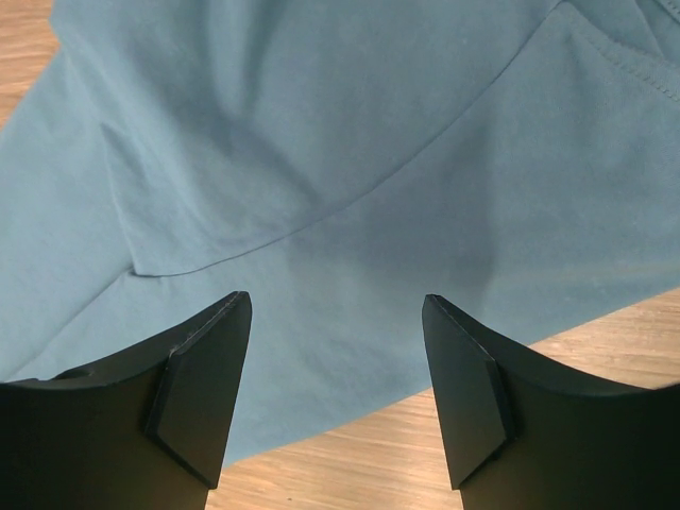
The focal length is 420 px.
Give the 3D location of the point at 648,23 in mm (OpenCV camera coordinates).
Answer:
(107, -81, 144)

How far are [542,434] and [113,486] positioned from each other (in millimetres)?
69

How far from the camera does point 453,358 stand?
112 millimetres

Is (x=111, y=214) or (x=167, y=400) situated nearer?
(x=167, y=400)

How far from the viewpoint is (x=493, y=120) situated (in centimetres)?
16.6

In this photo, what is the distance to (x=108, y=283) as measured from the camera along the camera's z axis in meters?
0.25

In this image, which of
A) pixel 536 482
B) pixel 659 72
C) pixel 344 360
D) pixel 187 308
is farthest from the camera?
pixel 187 308

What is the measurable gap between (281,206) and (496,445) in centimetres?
15.0

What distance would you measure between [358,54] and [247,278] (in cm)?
12.2

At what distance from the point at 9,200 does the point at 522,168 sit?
0.964 ft

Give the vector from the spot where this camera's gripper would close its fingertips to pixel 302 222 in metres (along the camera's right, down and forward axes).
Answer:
(-0.016, -0.033, 0.053)

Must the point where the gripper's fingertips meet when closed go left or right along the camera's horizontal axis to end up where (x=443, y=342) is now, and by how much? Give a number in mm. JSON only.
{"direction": "right", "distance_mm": 33}

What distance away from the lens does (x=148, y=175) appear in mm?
221

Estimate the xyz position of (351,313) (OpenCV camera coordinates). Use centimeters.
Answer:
(0.5, 3.0, 20.9)

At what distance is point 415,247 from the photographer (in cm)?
19.0

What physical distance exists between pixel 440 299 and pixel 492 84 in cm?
8.9

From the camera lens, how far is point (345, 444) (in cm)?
23.2

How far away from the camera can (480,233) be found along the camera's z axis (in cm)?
18.0

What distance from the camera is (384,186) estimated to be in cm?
18.6

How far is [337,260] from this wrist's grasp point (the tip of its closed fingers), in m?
0.06

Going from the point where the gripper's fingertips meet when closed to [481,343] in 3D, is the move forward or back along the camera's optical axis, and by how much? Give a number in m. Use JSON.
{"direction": "back", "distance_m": 0.052}

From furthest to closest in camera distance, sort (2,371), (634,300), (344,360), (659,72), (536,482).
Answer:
(2,371)
(344,360)
(634,300)
(659,72)
(536,482)

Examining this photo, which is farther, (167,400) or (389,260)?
(389,260)

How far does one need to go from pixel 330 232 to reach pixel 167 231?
9.4 cm

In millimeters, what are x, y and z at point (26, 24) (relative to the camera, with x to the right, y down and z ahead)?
(-167, -121, 218)

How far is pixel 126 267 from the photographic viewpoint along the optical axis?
24.3 centimetres

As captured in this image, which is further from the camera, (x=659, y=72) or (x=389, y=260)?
(x=389, y=260)
